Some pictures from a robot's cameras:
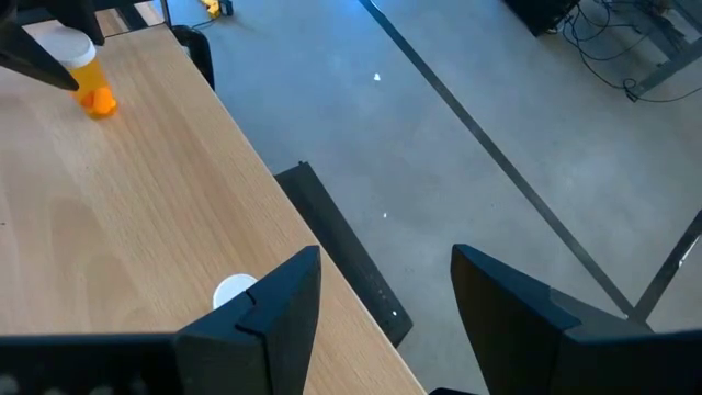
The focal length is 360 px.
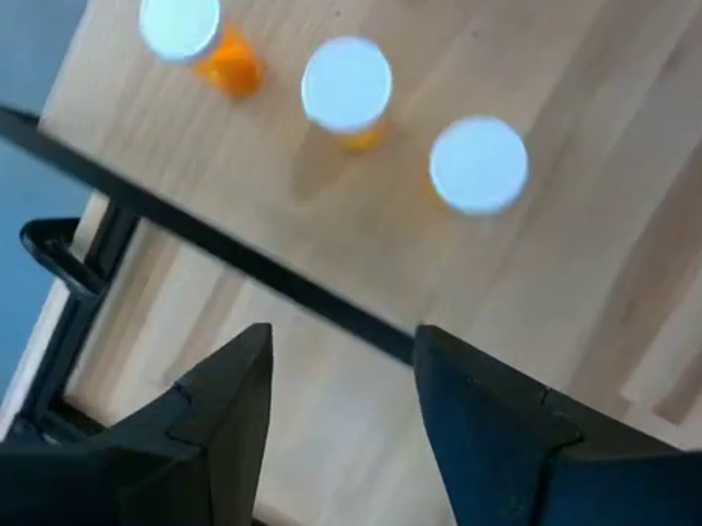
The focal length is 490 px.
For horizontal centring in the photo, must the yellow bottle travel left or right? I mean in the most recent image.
Right
